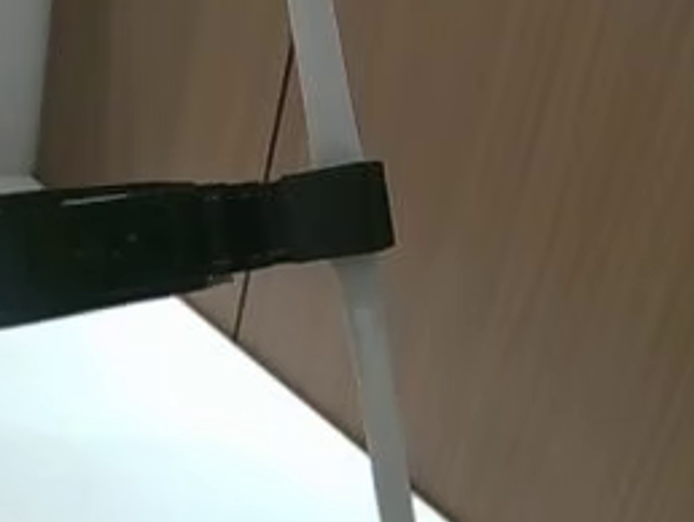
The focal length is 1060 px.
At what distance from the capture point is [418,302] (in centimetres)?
61.9

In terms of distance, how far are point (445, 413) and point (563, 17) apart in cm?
22.3

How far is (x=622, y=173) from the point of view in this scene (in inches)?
19.85

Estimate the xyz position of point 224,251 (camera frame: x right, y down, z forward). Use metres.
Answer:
(-0.024, -0.002, 0.208)

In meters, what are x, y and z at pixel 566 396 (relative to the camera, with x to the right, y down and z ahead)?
(0.110, 0.069, 0.535)

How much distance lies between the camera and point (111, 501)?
54.4cm

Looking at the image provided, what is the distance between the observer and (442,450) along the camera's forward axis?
0.61m

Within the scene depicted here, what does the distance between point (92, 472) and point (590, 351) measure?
271 millimetres

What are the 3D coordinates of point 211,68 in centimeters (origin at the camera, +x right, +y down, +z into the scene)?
(-9.9, -13.9, 78.0)

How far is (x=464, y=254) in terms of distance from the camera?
587 millimetres

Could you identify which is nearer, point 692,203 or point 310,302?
point 692,203

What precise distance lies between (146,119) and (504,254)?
1.316 feet

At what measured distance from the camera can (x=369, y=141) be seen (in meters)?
0.65

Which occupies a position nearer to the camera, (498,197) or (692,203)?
(692,203)

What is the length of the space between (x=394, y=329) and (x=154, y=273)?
0.44 meters

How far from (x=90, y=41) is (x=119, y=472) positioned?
0.48 metres

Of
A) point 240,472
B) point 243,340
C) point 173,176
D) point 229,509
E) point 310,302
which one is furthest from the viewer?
point 173,176

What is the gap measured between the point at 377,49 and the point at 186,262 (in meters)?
0.45

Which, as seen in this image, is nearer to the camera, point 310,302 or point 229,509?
point 229,509

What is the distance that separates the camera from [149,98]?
85.6 centimetres

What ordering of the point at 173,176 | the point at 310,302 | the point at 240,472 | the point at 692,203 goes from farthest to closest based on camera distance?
1. the point at 173,176
2. the point at 310,302
3. the point at 240,472
4. the point at 692,203

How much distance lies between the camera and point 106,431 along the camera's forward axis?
0.61 metres

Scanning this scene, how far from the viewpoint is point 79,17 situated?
3.092 feet
